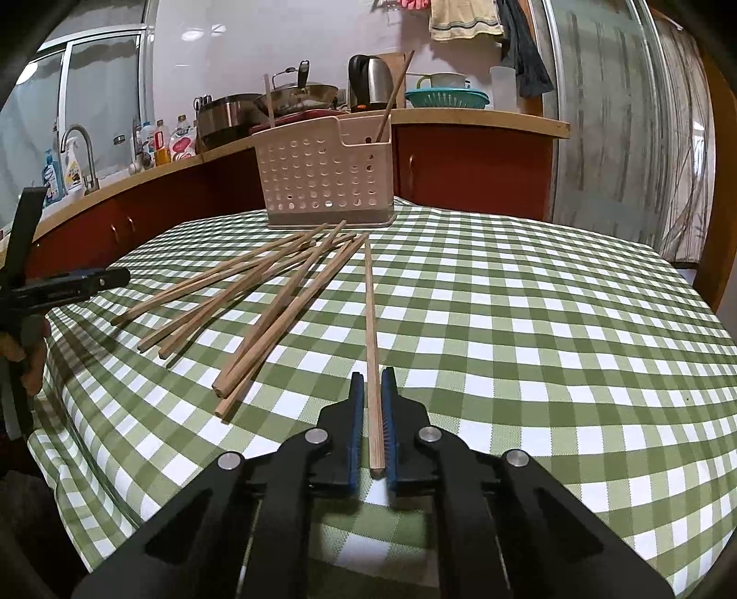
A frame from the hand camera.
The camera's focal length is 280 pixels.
foreground pick, pixel x=231, y=149 vs pixel x=529, y=325: pixel x=529, y=325
greater camera distance (pixel x=377, y=379, pixel x=385, y=152): pixel x=385, y=152
pixel x=427, y=545 depth (from camera) (inches): 2.7
which farther pixel x=162, y=296 vs pixel x=441, y=365: pixel x=162, y=296
